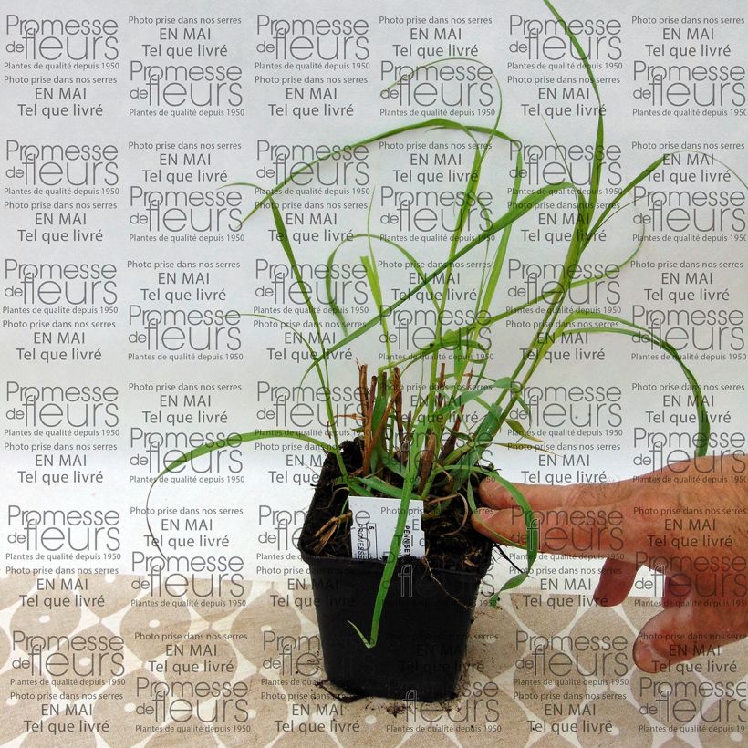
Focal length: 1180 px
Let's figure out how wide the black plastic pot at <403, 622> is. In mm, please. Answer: Just about 91 millimetres.
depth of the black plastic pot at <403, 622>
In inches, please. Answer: The camera is 21.7 inches from the black plastic pot at <403, 622>.
